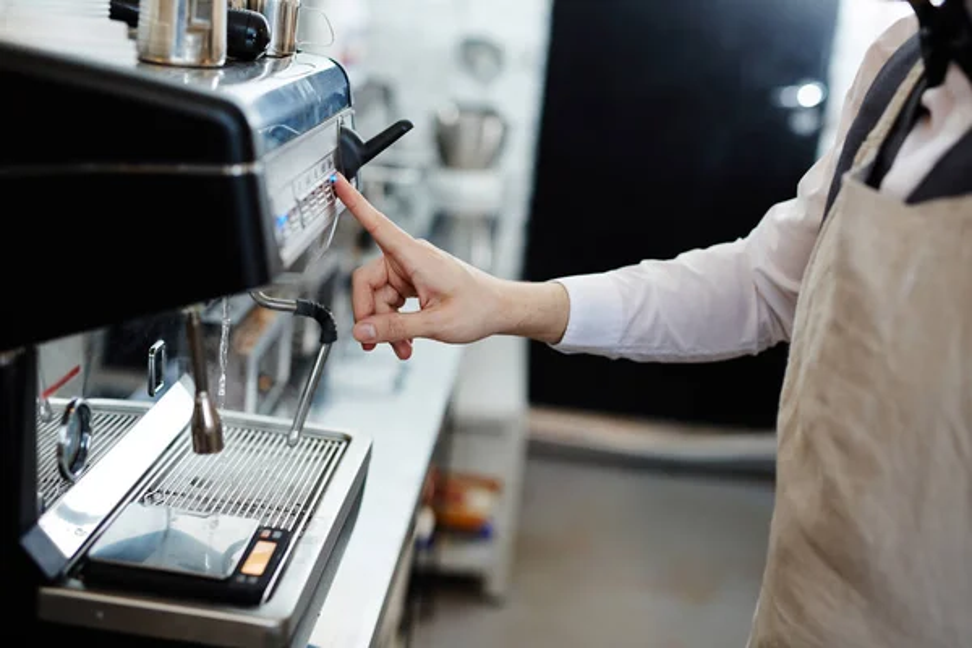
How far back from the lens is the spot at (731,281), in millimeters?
Looks like 1546 millimeters.
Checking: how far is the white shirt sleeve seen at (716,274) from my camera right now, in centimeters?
The white shirt sleeve seen at (716,274) sits about 154.9 centimeters away.
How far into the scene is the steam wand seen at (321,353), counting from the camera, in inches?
Its depth is about 58.6 inches.
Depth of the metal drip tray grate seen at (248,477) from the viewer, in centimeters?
Roughly 142.5 centimeters.
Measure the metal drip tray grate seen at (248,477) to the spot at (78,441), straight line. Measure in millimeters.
About 163 millimeters.
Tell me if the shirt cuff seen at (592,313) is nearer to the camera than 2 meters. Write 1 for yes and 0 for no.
1
